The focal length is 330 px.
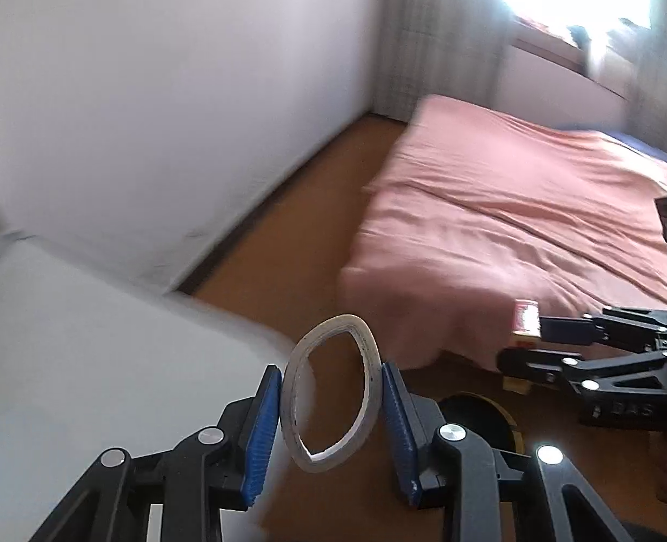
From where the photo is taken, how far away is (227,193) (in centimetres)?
112.3

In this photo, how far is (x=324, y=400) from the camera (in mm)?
824

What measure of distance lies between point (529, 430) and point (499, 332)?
1.583 feet

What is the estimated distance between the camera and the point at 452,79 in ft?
7.416

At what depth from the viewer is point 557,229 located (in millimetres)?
832

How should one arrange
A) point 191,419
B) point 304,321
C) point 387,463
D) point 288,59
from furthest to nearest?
point 288,59, point 304,321, point 387,463, point 191,419

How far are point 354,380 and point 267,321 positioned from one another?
328 millimetres

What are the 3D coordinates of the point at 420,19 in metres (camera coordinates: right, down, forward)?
(0.692, -2.012, 2.010)

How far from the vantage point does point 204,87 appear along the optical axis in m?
0.807

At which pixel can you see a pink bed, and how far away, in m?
(515, 199), 0.901 m

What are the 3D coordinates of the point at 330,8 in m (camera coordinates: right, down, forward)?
(-0.007, -1.359, 1.315)

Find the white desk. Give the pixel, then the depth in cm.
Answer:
[56, 345], 17.3 cm

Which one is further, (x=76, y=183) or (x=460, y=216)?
(x=460, y=216)

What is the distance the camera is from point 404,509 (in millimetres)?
614

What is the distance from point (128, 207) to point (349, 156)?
5.040 ft

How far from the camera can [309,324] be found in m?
1.014

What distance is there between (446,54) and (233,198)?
7.145 feet

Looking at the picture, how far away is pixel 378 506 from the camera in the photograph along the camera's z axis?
0.622m

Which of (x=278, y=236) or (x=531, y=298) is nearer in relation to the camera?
(x=531, y=298)

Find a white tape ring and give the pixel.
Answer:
[369,366]

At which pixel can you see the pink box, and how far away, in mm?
(526,318), 180 mm
